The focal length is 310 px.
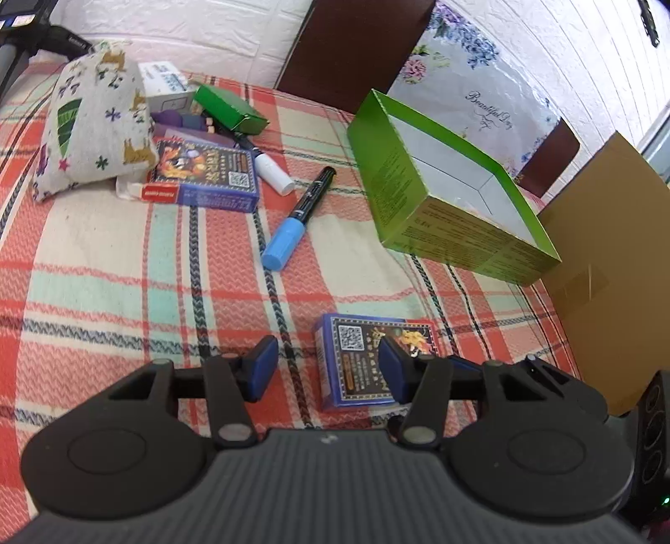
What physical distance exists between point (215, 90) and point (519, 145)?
27.01 inches

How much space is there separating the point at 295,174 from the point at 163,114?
138mm

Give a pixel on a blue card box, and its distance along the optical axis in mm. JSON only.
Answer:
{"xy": [360, 360], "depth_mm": 167}

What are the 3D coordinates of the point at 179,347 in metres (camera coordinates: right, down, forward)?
(-0.078, 0.041, 0.150)

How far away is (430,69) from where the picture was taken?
16.63 inches

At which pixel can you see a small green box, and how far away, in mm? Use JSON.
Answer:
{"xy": [230, 109], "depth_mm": 244}

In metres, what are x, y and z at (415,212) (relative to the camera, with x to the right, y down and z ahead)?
(0.071, -0.046, 0.240)

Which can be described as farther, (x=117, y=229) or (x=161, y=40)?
(x=161, y=40)

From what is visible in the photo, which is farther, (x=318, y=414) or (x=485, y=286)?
(x=485, y=286)

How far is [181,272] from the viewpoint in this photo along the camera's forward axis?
0.176 metres

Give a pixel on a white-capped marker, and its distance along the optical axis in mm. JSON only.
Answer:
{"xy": [271, 176], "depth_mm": 251}

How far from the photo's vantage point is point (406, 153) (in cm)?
25.6

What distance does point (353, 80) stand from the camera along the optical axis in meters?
0.424

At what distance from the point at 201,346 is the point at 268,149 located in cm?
21.1

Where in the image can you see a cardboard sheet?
[607, 251]

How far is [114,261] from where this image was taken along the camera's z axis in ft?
0.510

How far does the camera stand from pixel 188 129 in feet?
0.758

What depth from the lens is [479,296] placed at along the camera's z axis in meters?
0.303

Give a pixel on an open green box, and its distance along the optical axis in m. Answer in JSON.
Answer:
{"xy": [419, 197], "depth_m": 0.234}

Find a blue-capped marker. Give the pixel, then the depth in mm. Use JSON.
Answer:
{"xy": [297, 218], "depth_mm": 228}

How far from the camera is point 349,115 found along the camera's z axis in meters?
0.452

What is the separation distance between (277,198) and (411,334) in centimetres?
15.0

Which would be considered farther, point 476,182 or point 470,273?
point 476,182
